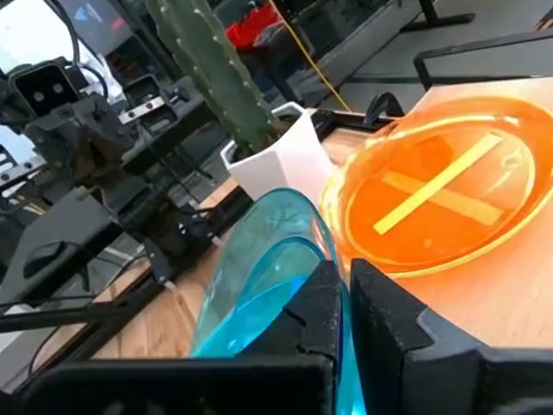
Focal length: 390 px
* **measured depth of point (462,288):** 19 centimeters.
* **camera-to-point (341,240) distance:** 25 centimeters.
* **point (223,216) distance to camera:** 73 centimeters.
